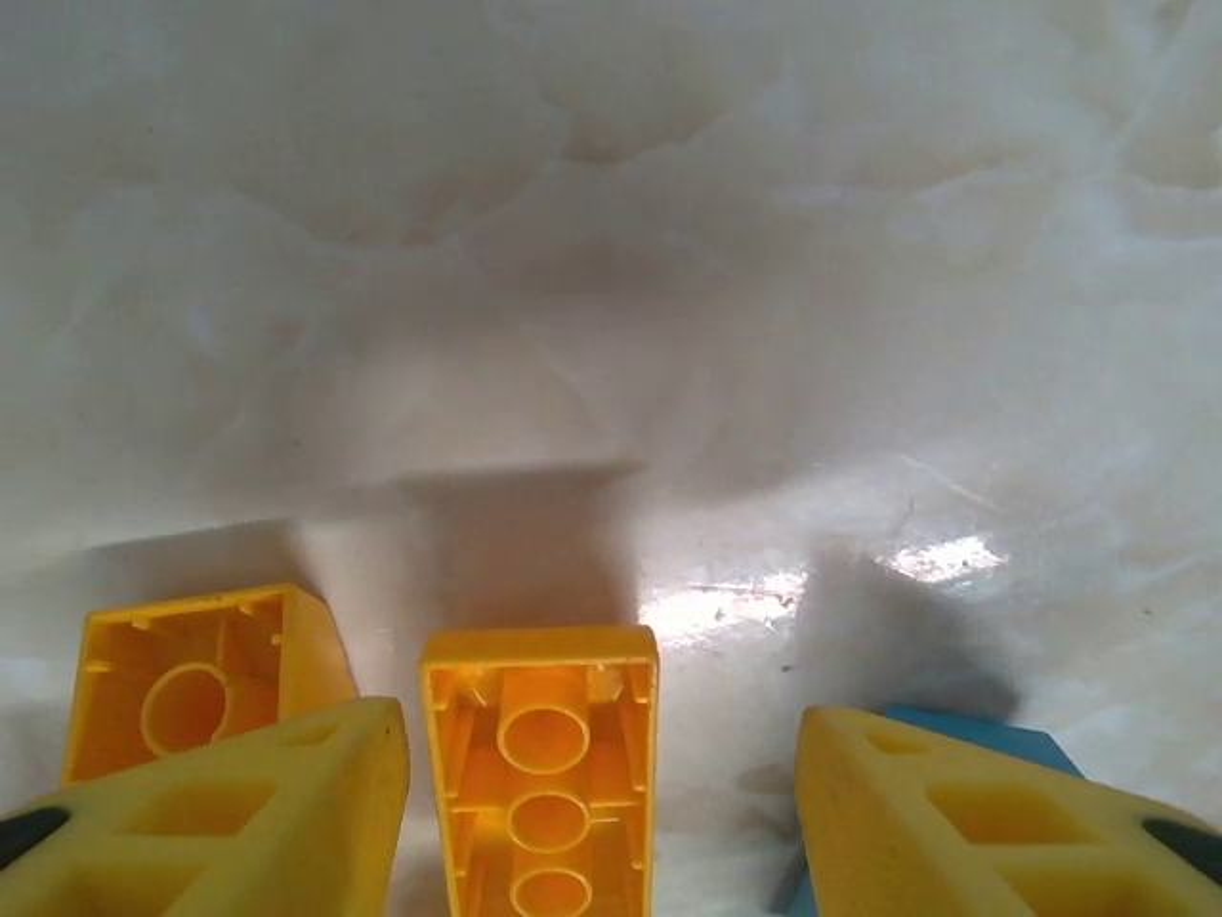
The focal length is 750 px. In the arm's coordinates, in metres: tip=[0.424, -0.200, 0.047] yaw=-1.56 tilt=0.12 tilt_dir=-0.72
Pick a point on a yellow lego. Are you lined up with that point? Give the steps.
Yellow lego: pixel (543, 765)
Spot straight below the gripper: (597, 670)
Error right in the image ≈ -0.008 m
Error up in the image ≈ -0.014 m
Image right, in the arm's axes = (cos(yaw), sin(yaw)) = (cos(-1.56), sin(-1.56)) = (0.011, -1.000)
Image up, in the arm's axes = (-sin(yaw), cos(yaw)) = (1.000, 0.011)
Move = error right · image right + error up · image up = -0.008 · (0.011, -1.000) + (-0.014) · (1.000, 0.011) = (-0.014, 0.008) m
Target = tip + move = (0.424, -0.200) + (-0.014, 0.008) = (0.410, -0.192) m
Length of the move = √((-0.014)² + 0.008²) = 0.016 m
Lined up (within 0.02 m)? 0.016 < 0.02, so yes
